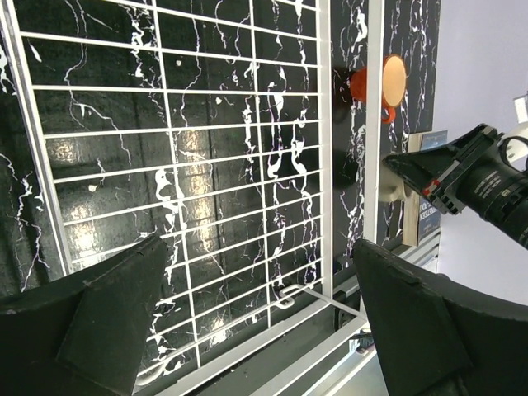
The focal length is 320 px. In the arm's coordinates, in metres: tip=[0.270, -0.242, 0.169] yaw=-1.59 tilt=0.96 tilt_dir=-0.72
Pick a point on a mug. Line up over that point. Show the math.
Mug: at (394, 73)
Going straight down, the gripper lands at: (132, 196)
Gap right in the picture ~ 0.314 m
Gap up in the picture ~ 0.132 m
Picture right, in the arm's axes = (cos(yaw), sin(yaw)) = (cos(-1.59), sin(-1.59)) = (-0.019, -1.000)
Picture up, in the arm's axes = (-sin(yaw), cos(yaw)) = (1.000, -0.019)
Move = gap right * picture right + gap up * picture up = 0.314 * (-0.019, -1.000) + 0.132 * (1.000, -0.019) = (0.126, -0.317) m
Target = tip + move = (0.270, -0.242) + (0.126, -0.317) = (0.396, -0.559) m
Distance to move = sqrt(0.126**2 + (-0.317)**2) = 0.341 m
Lined up before the move (within 0.02 m)? 0.341 >= 0.02, so no
